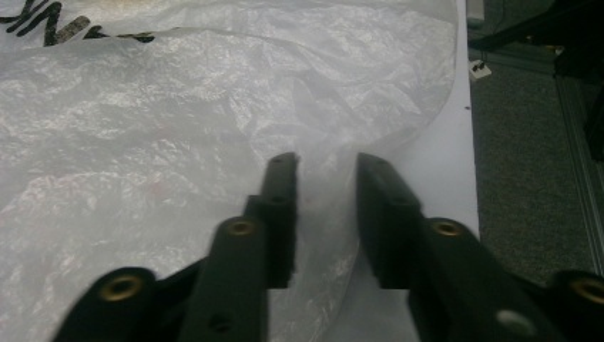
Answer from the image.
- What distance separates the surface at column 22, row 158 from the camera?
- 11.5cm
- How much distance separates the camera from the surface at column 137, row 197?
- 10.8cm
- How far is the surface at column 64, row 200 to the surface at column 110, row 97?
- 5.7cm
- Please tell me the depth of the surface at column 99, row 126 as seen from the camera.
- 13.2cm
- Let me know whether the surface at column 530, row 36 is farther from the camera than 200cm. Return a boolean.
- False
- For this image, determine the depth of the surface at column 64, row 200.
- 10.6cm
